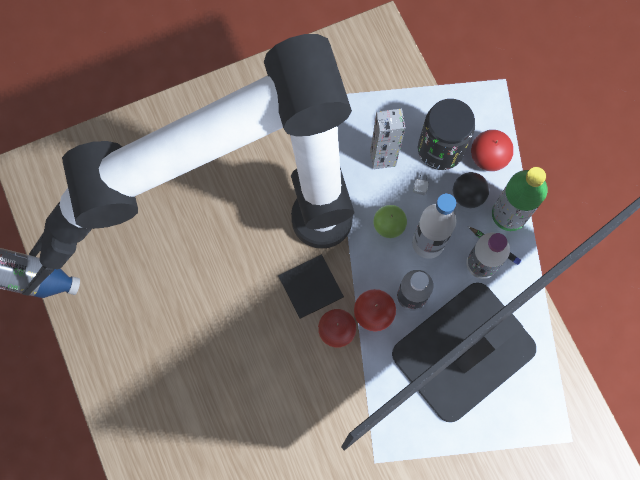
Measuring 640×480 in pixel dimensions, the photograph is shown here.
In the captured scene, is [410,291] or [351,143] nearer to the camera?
[410,291]

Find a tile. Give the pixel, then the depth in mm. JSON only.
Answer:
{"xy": [310, 286], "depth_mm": 1533}

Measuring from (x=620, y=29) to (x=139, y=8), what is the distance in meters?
1.447

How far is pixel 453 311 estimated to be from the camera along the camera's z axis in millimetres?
1515

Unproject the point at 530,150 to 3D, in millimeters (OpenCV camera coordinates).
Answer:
(603, -257, 2417)

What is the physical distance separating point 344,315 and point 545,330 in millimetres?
368

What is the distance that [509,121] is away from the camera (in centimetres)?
163.1

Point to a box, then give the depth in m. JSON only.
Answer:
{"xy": [387, 138], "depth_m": 1.464}

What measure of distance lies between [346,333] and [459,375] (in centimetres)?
21.5

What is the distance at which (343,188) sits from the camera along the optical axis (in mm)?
1411

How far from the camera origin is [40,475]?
7.084 feet

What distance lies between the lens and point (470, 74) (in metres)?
2.484

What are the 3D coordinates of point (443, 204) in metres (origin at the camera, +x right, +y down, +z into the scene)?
(0.196, -0.056, 1.339)

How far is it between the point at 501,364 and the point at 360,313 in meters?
0.267

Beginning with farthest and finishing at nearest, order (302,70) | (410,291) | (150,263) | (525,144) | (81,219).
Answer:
(525,144)
(150,263)
(410,291)
(81,219)
(302,70)

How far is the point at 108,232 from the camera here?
1566 millimetres

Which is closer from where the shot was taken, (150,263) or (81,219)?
(81,219)

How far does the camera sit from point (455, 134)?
147.5 centimetres

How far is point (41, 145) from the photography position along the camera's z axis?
161.4 centimetres
